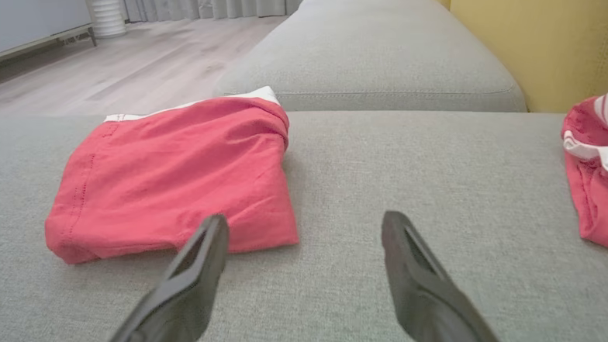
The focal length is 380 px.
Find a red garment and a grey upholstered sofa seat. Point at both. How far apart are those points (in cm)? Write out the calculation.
Red garment: at (179, 164), depth ≈ 25.3 cm
Grey upholstered sofa seat: at (372, 50), depth ≈ 73.1 cm
Difference across the image ≈ 34.0 cm
Depth difference = 73.1 - 25.3 = 47.8 cm
Total distance = √(difference across the image² + depth difference²) = √(34.0² + 47.8²) = 58.7 cm
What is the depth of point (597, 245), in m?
0.227
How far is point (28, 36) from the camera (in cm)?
237.5
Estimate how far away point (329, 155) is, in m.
0.334
